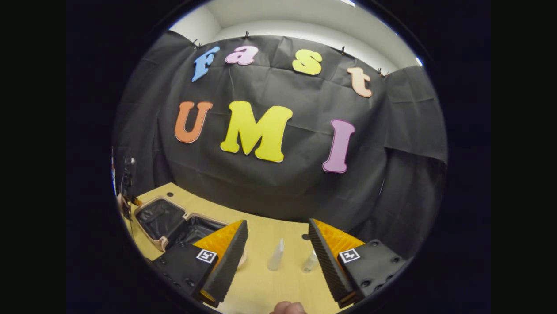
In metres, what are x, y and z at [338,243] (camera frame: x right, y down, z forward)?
(0.047, 0.077, 0.083)

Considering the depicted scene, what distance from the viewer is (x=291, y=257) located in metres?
0.427

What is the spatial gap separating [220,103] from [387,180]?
4.095ft

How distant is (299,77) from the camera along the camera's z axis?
0.699 meters

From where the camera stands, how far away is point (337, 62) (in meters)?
0.695

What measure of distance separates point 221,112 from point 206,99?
7.04 inches

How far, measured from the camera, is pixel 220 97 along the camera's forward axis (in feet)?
2.431

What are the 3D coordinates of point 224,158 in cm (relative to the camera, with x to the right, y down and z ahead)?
(-29.2, 0.8, 72.2)

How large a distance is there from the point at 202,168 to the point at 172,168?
0.298 metres

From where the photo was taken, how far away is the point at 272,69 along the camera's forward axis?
0.703 meters

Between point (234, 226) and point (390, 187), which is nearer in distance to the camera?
point (234, 226)

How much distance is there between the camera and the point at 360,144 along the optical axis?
0.727m

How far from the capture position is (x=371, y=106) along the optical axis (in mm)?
704

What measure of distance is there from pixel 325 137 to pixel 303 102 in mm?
247

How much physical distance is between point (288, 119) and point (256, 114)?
170 millimetres

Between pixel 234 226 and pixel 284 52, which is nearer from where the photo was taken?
pixel 234 226

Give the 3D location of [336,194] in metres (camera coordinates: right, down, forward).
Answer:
(0.336, 0.245, 0.740)

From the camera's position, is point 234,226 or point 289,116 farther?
point 289,116

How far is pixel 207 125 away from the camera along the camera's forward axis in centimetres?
75.0

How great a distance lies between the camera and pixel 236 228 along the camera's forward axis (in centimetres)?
12.0
